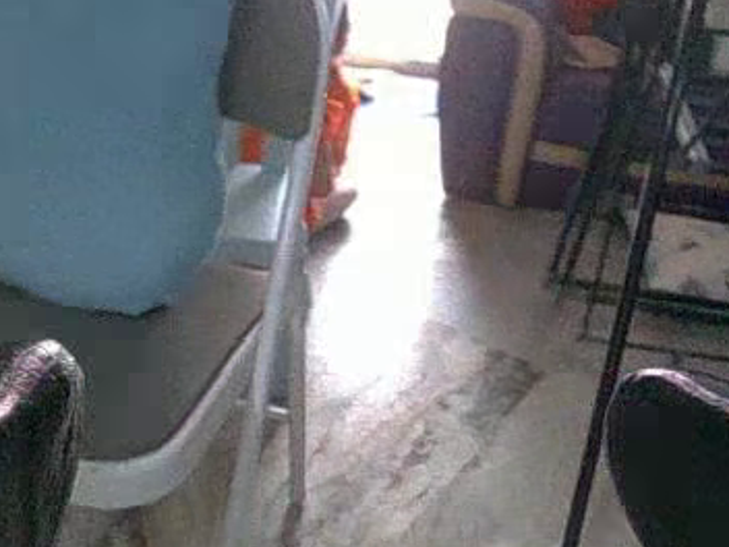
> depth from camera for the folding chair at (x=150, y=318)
803mm
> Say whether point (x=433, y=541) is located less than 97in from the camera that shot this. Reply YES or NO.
YES
